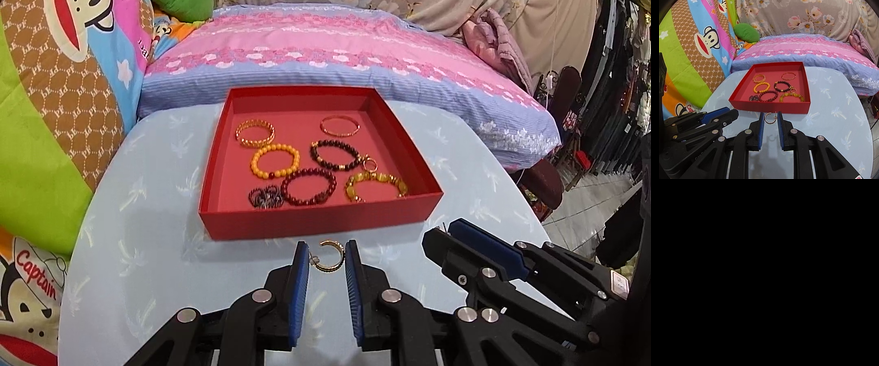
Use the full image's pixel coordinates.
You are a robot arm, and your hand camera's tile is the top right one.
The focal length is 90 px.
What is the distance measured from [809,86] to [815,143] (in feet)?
0.90

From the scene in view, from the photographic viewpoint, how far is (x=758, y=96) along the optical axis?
1.052 ft

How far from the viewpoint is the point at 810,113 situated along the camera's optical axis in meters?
0.22

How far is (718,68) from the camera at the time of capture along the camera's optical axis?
0.45 m

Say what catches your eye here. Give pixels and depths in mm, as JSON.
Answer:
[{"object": "blue palm-print table", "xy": [834, 125], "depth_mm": 173}]

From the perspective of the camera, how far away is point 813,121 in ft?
0.67

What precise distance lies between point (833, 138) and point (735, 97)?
327 millimetres

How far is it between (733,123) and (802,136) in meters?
0.24

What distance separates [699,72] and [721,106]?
23.5 centimetres

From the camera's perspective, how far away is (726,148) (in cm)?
6.0

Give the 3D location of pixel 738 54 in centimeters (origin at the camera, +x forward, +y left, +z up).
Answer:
(67.5, 25.9, 30.0)

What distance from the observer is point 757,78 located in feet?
1.36

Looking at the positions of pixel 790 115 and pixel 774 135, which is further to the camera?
pixel 790 115

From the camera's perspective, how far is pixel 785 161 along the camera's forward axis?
14.4 centimetres

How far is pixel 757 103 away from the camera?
0.23 metres

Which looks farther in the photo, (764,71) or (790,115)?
(764,71)

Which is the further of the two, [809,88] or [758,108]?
[809,88]

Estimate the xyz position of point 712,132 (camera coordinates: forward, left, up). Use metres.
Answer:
(0.065, 0.056, -0.041)
